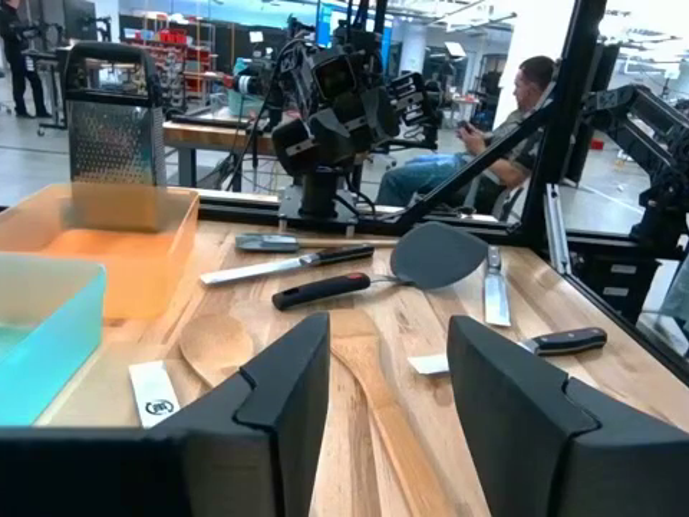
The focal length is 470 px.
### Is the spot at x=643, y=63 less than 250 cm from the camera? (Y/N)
N

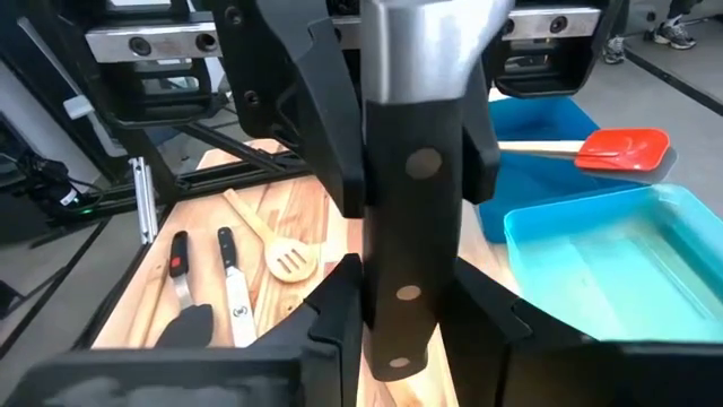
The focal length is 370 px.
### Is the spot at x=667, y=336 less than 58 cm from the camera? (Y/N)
Y

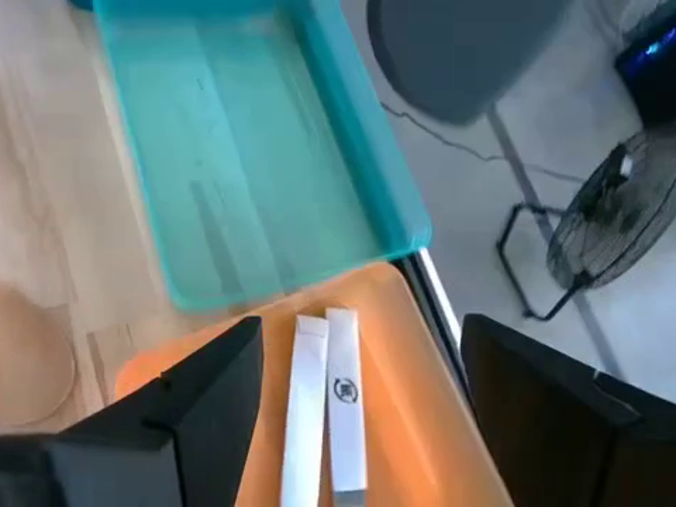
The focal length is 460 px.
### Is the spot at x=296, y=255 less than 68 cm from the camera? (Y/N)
Y

